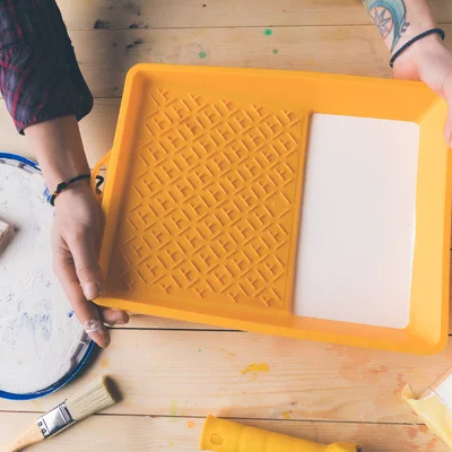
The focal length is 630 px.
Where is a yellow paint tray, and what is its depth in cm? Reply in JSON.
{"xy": [250, 200], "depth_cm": 66.3}
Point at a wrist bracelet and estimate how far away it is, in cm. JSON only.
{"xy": [414, 40], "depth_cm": 67.0}
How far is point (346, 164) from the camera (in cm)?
67.7
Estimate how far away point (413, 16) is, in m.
0.678
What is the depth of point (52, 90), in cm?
64.9
